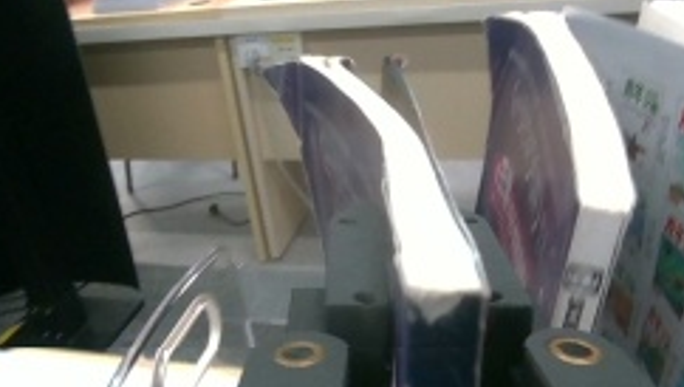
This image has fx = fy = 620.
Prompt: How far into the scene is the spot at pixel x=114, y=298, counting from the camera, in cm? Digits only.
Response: 165.8

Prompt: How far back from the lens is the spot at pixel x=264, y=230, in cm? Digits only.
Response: 181.7

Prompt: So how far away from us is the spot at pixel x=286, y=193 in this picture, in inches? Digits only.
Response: 74.3

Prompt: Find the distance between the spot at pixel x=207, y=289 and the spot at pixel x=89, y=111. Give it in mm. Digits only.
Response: 1135

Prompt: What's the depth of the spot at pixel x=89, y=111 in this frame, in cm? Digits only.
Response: 134.0

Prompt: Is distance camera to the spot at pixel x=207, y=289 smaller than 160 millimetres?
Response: no

